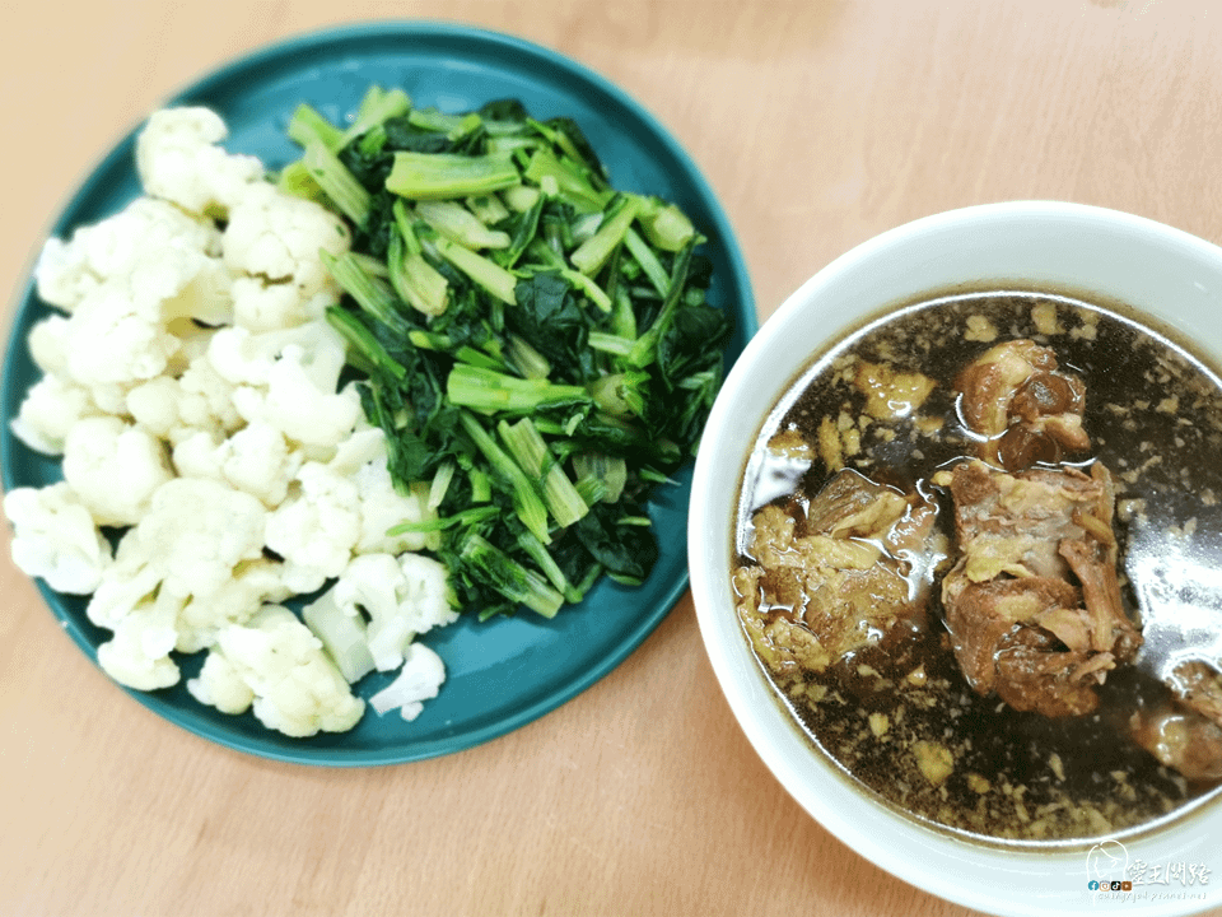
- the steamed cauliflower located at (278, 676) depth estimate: 333mm
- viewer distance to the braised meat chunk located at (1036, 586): 283mm
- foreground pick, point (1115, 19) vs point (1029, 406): point (1029, 406)
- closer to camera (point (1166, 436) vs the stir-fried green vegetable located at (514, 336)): point (1166, 436)
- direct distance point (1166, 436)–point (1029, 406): 36mm
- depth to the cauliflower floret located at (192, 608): 345mm
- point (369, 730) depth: 348mm
